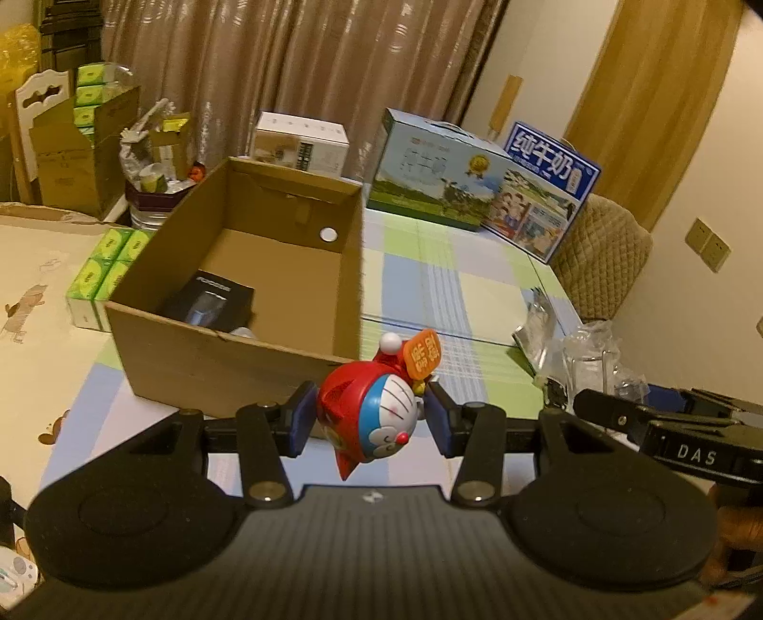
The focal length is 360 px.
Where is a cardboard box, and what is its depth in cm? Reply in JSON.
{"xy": [250, 224], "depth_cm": 53.9}
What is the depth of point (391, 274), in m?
0.585
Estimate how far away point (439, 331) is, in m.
0.515
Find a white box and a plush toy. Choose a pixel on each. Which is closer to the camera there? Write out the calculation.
White box: pixel (311, 145), depth ≈ 61.3 cm
Plush toy: pixel (366, 401), depth ≈ 12.7 cm
Comparison: 12.7 < 61.3
Closer: plush toy
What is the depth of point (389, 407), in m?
0.127
